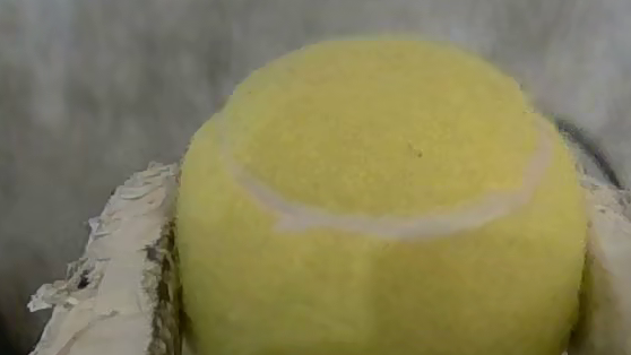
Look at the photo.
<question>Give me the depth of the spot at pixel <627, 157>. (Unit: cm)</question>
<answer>53.0 centimetres or so.</answer>
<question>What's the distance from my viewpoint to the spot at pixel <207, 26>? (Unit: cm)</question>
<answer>That's 52.5 centimetres.</answer>
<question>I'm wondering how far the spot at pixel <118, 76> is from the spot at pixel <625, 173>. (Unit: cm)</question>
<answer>Best guess: 37.4 centimetres.</answer>
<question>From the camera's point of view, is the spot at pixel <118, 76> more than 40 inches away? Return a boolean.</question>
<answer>False</answer>
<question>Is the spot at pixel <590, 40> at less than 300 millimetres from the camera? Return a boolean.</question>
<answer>False</answer>
